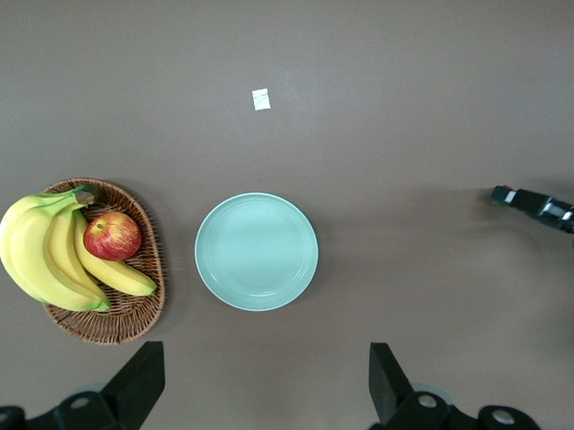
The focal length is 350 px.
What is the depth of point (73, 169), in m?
0.554
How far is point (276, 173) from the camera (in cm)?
55.7
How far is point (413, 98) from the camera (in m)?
0.535
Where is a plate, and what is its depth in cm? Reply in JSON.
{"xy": [256, 251], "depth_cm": 58.0}
